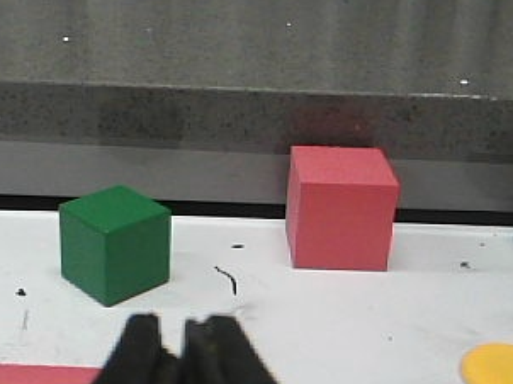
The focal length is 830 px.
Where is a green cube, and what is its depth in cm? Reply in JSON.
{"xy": [112, 230], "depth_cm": 46.5}
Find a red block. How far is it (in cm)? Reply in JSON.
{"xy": [343, 189], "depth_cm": 50.4}
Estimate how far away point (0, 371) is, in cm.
31.8
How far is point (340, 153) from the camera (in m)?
0.548
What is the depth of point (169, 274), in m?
0.507
